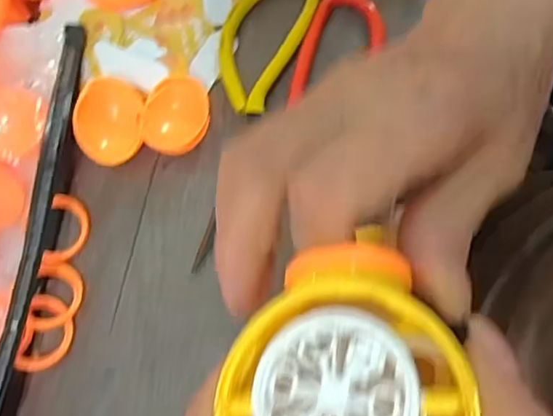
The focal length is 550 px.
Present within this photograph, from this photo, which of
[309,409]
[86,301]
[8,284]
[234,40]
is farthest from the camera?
[234,40]

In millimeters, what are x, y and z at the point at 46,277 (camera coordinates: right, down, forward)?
(-123, 37, 295)

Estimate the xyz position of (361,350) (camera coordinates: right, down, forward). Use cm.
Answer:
(1.8, 3.0, 11.9)

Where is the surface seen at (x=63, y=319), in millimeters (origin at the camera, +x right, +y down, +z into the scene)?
(-109, 57, 283)

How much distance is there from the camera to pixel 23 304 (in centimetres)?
26.4

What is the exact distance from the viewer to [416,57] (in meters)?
0.151

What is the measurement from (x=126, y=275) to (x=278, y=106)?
12.3 centimetres

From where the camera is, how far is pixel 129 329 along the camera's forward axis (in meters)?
0.285

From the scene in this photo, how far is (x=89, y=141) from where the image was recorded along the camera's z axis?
0.952 feet

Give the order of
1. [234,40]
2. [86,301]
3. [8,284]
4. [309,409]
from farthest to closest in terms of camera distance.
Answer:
[234,40], [86,301], [8,284], [309,409]

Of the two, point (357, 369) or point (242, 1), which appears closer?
point (357, 369)

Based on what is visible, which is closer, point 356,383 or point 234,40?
point 356,383

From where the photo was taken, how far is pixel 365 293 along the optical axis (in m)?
0.130

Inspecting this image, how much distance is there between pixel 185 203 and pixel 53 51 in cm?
11.7

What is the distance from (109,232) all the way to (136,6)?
13.6 cm

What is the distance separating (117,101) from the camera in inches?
11.75

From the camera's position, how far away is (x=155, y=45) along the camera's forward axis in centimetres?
32.1

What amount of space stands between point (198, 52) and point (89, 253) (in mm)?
129

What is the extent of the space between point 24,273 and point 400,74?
0.684 ft

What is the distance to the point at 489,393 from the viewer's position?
12.8cm

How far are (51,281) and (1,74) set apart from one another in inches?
4.60

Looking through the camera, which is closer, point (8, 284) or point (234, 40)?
point (8, 284)

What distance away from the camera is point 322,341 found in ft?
0.399
